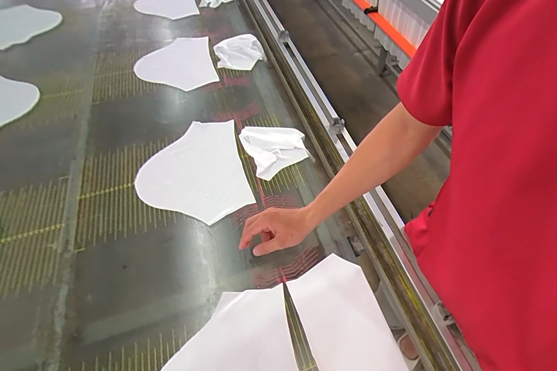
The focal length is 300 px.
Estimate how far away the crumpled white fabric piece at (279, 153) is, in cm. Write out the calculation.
Edges: (251, 157), (303, 133)
Actual size ≈ 15.0 cm
Size in the image = √((303 - 251)² + (157 - 133)²) = 57 px
Distance from the camera = focal length · actual size / size in the image = 300 · 15.0 / 57 = 78.9 cm
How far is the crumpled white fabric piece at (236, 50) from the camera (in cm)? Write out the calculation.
Edges: (214, 52), (264, 52)
Actual size ≈ 17.8 cm
Size in the image = 264 - 214 = 50 px
Distance from the camera = focal length · actual size / size in the image = 300 · 17.8 / 50 = 106.8 cm
